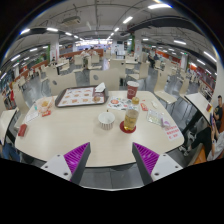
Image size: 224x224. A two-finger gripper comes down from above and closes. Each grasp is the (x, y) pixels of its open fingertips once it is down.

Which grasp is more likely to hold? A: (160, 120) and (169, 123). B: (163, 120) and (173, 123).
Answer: A

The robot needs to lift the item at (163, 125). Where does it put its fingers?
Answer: [[160, 123], [171, 126]]

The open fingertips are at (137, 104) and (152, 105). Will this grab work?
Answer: No

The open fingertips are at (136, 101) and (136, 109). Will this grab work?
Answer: Yes

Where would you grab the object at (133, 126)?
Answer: [[126, 104], [142, 107]]

